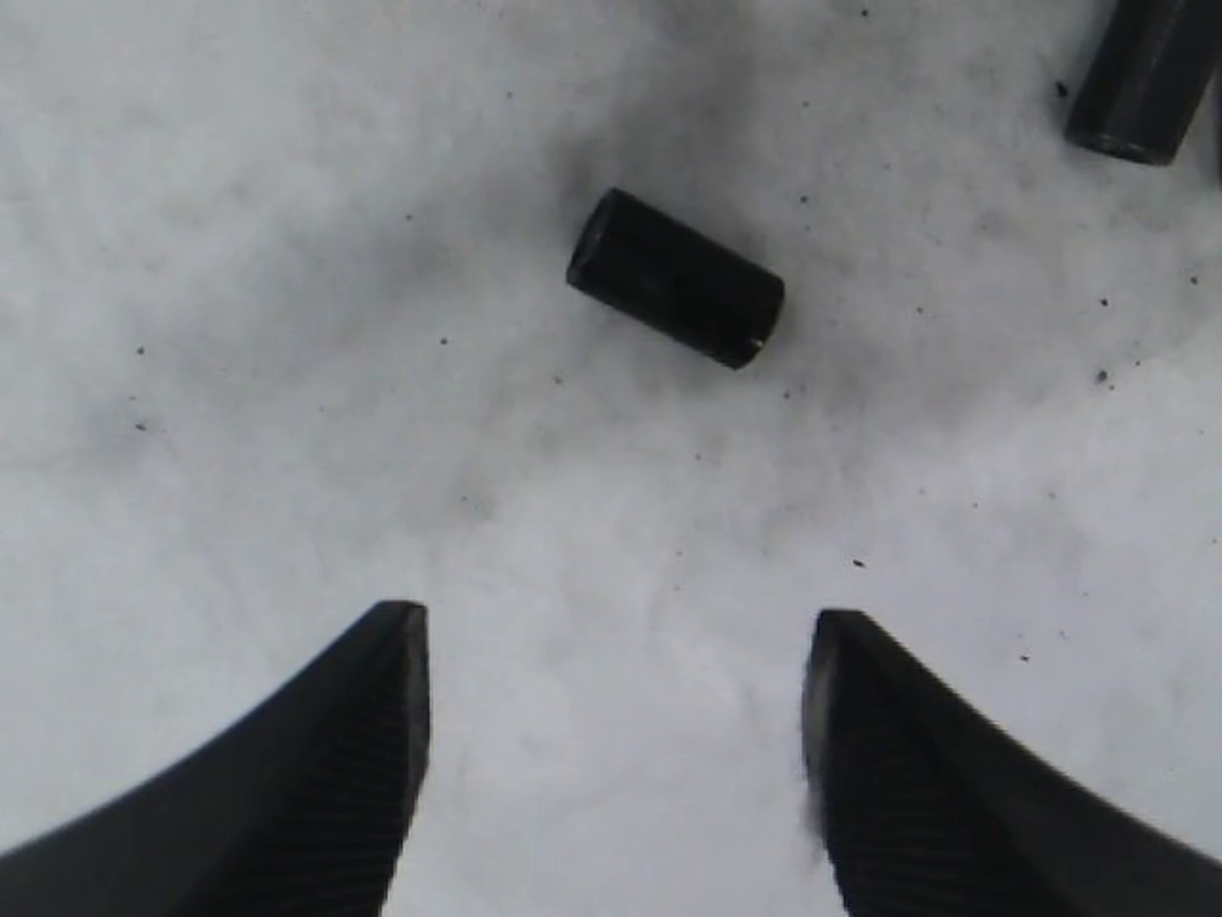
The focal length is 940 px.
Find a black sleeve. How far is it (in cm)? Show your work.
Pixel: (673, 277)
Edges: (651, 327), (701, 235)
Apparent size = √((701 − 651)² + (327 − 235)²) = 105 px
Actual size ≈ 1.7 cm
Distance = focal length × actual size ÷ apparent size = 940 × 1.7 ÷ 105 = 15.2 cm
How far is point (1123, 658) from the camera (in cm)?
20.1
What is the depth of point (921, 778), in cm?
8.4
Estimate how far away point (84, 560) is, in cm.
16.8
